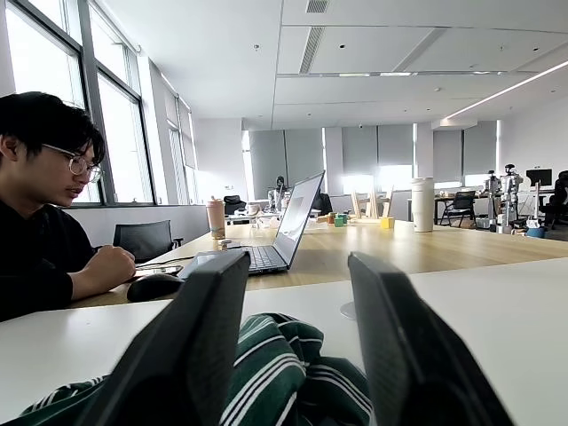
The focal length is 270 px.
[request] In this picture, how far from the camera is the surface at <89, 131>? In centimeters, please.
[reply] 59.7 cm
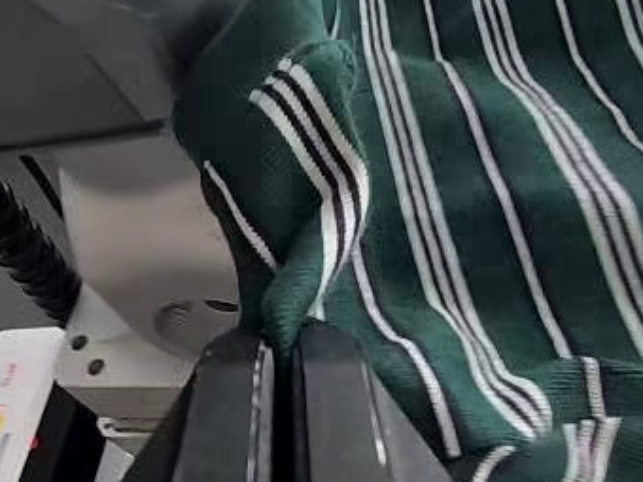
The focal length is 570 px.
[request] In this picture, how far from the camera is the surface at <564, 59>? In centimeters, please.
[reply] 17.6 cm
